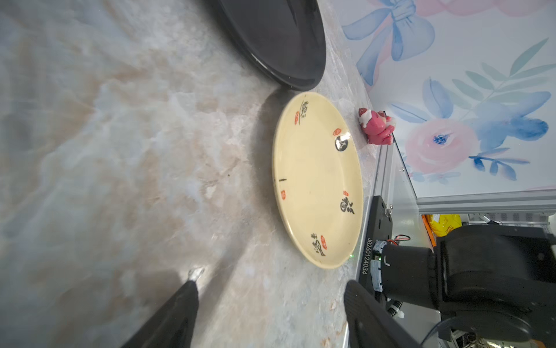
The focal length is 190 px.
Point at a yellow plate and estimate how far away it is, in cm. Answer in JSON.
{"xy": [316, 181], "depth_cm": 20.3}
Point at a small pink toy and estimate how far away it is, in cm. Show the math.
Pixel: (376, 126)
Edge pixels: (360, 126), (394, 126)
Size in the image = 394 - 360 = 34 px
Actual size ≈ 5.3 cm
Distance = focal length * actual size / size in the image = 190 * 5.3 / 34 = 29.6 cm
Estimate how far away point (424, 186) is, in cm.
51.7
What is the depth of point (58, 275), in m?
0.072
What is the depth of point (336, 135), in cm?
23.0
